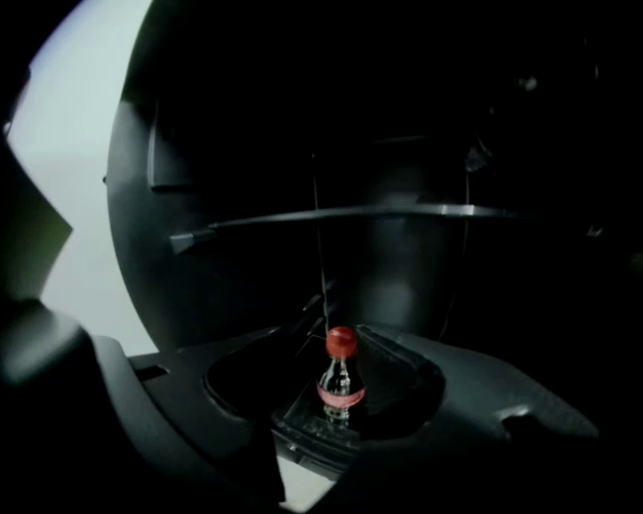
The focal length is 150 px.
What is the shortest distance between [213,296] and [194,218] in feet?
0.29

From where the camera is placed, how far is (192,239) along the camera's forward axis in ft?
0.41

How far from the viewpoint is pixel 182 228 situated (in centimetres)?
11.7

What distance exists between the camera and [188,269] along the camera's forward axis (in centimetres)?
12.5

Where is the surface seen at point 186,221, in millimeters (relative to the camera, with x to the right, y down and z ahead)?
(-136, -33, 119)

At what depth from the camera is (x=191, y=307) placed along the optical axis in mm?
127

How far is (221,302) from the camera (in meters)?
0.16

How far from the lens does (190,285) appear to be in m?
0.13

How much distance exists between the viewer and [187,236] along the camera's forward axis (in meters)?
0.12

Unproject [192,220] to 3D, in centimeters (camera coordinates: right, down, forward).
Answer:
(-13.2, -3.4, 12.4)

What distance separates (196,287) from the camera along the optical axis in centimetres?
13.2

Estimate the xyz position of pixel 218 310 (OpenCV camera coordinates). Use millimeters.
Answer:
(-122, 66, 152)

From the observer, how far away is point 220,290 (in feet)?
0.51
